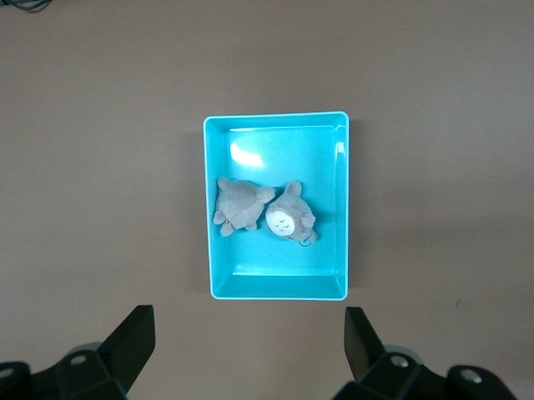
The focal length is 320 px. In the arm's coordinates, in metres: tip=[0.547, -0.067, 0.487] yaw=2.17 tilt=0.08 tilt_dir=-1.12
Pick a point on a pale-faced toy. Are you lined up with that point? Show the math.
Pale-faced toy: pixel (290, 222)
Going straight down, the gripper lands at: (283, 220)
Error right in the image ~ 0.015 m
Error up in the image ~ -0.003 m
Image right, in the arm's axes = (cos(yaw), sin(yaw)) = (cos(2.17), sin(2.17)) = (-0.564, 0.826)
Image up, in the arm's axes = (-sin(yaw), cos(yaw)) = (-0.826, -0.564)
Move = error right * image right + error up * image up = 0.015 * (-0.564, 0.826) + (-0.003) * (-0.826, -0.564) = (-0.006, 0.014) m
Goal = tip + move = (0.547, -0.067) + (-0.006, 0.014) = (0.541, -0.053) m
Length of the move = sqrt((-0.006)**2 + 0.014**2) = 0.015 m
Lined up (within 0.02 m)? 0.015 < 0.02, so yes
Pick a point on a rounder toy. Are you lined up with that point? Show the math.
Rounder toy: pixel (239, 204)
Going straight down, the gripper lands at: (283, 220)
Error right in the image ~ -0.077 m
Error up in the image ~ 0.029 m
Image right, in the arm's axes = (cos(yaw), sin(yaw)) = (cos(2.17), sin(2.17)) = (-0.564, 0.826)
Image up, in the arm's axes = (-sin(yaw), cos(yaw)) = (-0.826, -0.564)
Move = error right * image right + error up * image up = -0.077 * (-0.564, 0.826) + 0.029 * (-0.826, -0.564) = (0.019, -0.080) m
Goal = tip + move = (0.547, -0.067) + (0.019, -0.080) = (0.566, -0.147) m
Length of the move = sqrt(0.019**2 + (-0.080)**2) = 0.082 m
Lined up (within 0.02 m)? 0.082 >= 0.02, so no
